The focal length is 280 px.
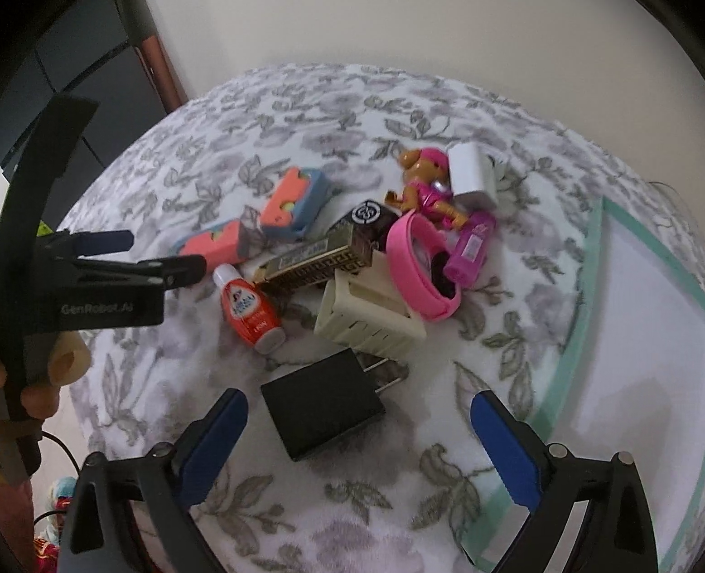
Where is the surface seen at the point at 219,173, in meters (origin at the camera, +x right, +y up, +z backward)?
(-0.155, 0.135, -0.281)

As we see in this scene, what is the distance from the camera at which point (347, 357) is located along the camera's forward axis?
13.3 centimetres

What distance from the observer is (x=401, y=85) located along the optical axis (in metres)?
0.36

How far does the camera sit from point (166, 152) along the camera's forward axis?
14.33 inches

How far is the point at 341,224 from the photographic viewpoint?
177 mm

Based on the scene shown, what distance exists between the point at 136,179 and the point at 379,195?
420 mm

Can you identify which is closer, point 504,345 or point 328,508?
point 328,508

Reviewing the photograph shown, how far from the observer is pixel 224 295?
17.3 cm

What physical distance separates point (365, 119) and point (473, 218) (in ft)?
0.67

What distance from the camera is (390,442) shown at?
0.13 m

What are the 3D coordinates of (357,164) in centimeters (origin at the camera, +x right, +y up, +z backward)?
(0.5, 11.7, -25.0)

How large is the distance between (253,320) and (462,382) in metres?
0.13

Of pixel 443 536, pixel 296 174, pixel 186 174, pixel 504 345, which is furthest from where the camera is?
pixel 186 174

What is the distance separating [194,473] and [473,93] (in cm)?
51.4

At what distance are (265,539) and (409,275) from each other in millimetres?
175

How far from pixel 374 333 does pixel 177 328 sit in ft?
0.51

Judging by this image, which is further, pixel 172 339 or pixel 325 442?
pixel 172 339

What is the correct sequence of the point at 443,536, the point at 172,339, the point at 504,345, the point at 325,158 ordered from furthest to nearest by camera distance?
the point at 325,158, the point at 172,339, the point at 504,345, the point at 443,536

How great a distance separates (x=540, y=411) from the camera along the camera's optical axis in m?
0.12

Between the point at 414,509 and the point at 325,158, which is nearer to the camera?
the point at 414,509

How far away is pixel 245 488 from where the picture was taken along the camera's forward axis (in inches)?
4.87

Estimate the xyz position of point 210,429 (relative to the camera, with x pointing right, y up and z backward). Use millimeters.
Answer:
(-50, -48, -79)

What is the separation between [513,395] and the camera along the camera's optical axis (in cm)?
13.5
